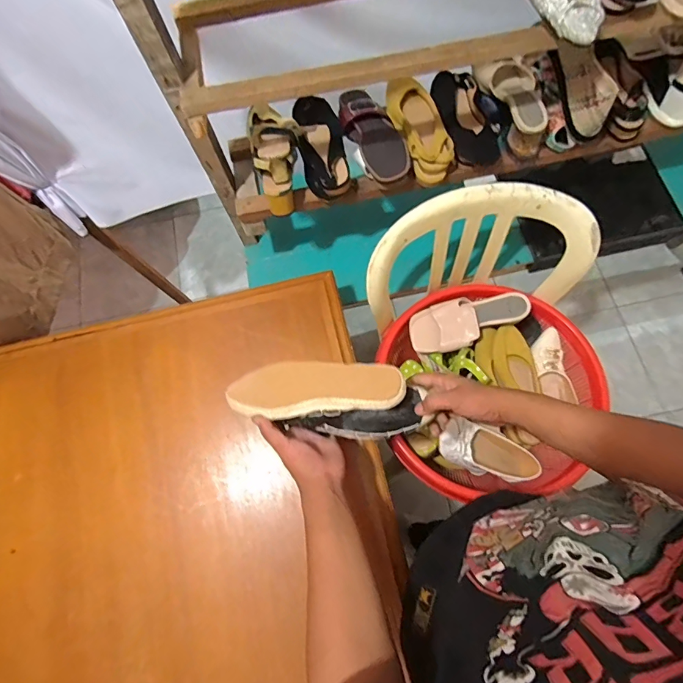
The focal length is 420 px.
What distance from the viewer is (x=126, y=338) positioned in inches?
30.27

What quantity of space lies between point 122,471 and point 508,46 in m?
0.879

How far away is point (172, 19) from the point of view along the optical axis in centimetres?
61.5

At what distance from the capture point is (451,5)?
0.694 meters

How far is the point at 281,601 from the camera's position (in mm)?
658

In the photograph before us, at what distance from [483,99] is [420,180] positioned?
0.724ft

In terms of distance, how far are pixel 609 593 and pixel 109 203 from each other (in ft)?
3.291

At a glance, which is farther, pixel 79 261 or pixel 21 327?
pixel 79 261

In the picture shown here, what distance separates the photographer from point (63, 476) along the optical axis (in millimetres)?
700

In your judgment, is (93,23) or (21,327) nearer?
(93,23)

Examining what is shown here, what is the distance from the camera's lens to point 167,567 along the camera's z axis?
660 millimetres

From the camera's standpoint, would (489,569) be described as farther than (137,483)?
No

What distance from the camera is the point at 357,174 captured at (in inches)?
32.17

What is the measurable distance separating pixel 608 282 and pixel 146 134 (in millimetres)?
1549

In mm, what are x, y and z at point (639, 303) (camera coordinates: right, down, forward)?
(1097, -138, 1530)

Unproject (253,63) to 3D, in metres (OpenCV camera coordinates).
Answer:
(-0.158, -0.500, 0.750)

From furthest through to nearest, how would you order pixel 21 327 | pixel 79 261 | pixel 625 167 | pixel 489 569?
pixel 79 261 → pixel 625 167 → pixel 21 327 → pixel 489 569

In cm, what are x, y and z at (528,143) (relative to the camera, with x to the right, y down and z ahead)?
(34.9, -36.8, 77.5)

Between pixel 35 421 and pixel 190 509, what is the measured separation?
1.045ft

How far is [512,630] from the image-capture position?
26.1cm

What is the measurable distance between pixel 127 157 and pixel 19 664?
885 mm

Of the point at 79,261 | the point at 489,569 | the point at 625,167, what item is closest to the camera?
the point at 489,569

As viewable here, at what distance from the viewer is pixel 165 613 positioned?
64.1 cm
